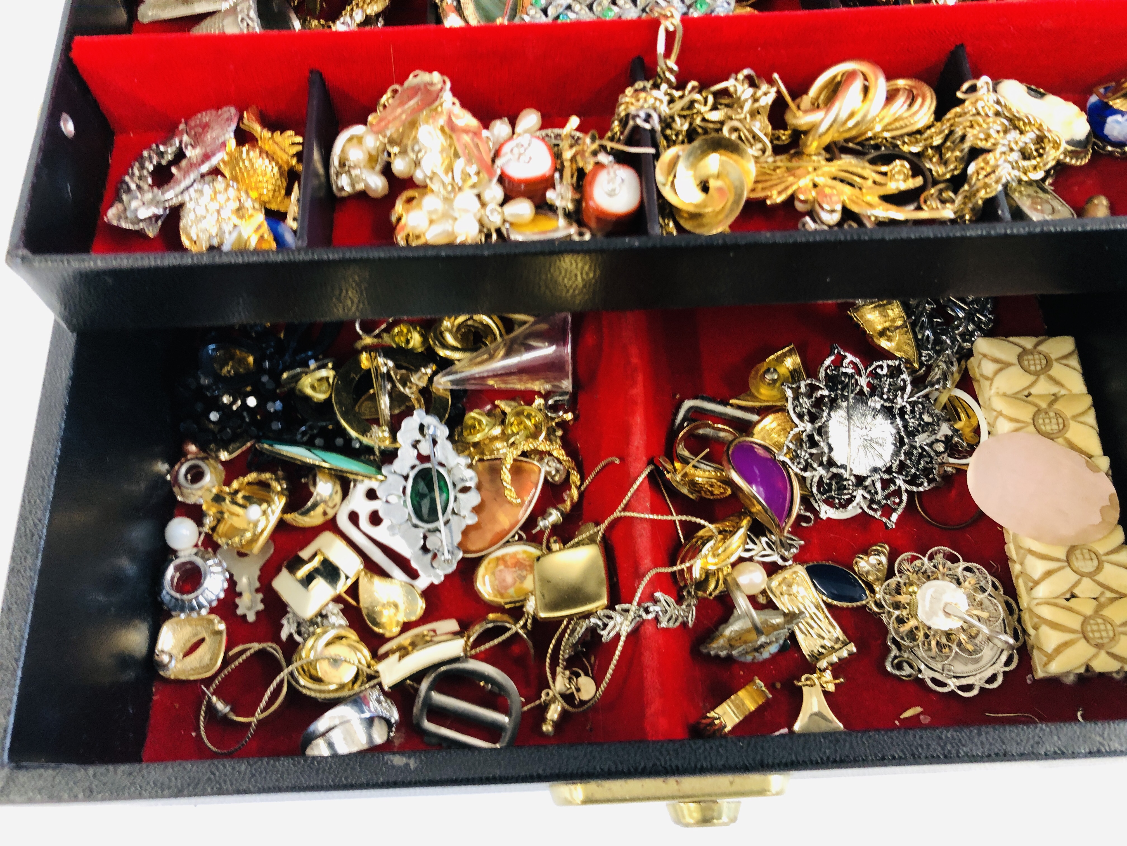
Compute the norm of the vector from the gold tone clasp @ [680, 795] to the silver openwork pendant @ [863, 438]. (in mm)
113 millimetres.

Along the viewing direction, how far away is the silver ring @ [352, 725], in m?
0.261 metres.

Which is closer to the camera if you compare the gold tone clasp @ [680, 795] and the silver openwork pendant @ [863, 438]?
The gold tone clasp.

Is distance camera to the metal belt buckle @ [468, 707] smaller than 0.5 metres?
Yes.

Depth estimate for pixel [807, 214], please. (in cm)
27.4 centimetres.

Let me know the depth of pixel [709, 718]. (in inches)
10.4 inches.

